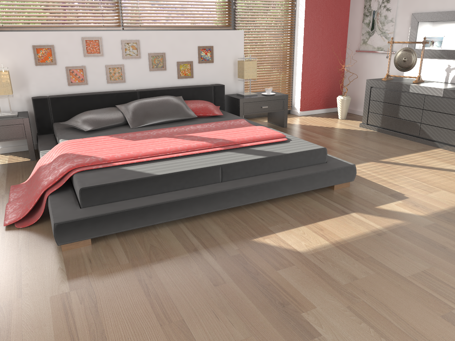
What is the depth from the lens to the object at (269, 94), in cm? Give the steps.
Opposite edges: (261, 93), (275, 93)
True size parallel to the image plane ≈ 18.4 cm
Size in the image = 275 - 261 = 14 px
Focal length ≈ 390 px
Distance = focal length × true size / size in the image = 390 × 18.4 / 14 = 512.6 cm
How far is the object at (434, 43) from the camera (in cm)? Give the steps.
Opposite edges: (426, 42), (442, 42)
True size parallel to the image plane ≈ 19.5 cm
Size in the image = 442 - 426 = 16 px
Distance = focal length × true size / size in the image = 390 × 19.5 / 16 = 475.3 cm
